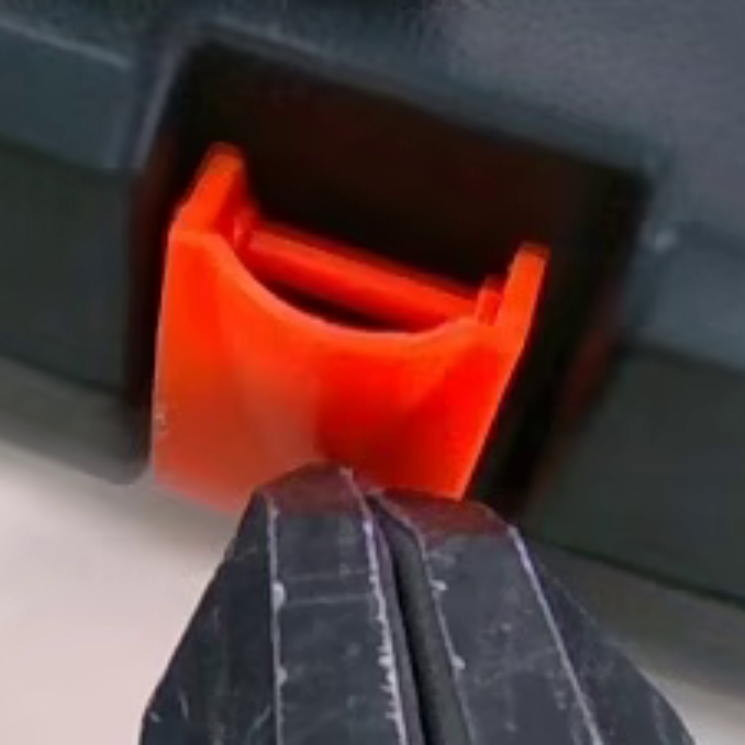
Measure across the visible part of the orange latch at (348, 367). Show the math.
Physical size ≈ 2.6 cm
Endpoints: (161, 306), (496, 416)
Size in pixels = √((496 - 161)² + (416 - 306)²) = 353 px
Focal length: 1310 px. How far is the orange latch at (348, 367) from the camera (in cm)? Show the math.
Depth = focal length × physical size / size in pixels = 1310 × 2.6 / 353 = 9.6 cm
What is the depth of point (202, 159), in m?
0.099
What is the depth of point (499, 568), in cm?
7.8
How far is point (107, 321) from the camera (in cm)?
10.8
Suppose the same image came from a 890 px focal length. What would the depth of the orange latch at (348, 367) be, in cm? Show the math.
Depth = focal length × physical size / size in pixels = 890 × 2.6 / 353 = 6.6 cm
